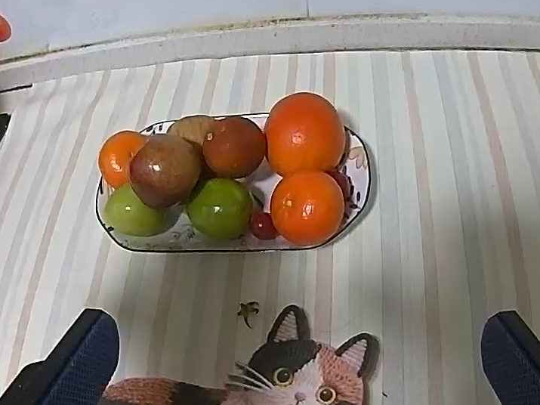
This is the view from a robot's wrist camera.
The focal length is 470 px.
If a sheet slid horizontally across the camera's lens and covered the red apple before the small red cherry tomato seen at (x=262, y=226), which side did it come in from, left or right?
left
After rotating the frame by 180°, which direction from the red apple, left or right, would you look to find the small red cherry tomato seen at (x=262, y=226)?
left
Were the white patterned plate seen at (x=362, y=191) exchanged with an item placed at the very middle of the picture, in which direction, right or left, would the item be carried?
right
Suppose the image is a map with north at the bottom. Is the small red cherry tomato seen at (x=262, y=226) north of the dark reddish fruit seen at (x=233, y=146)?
yes
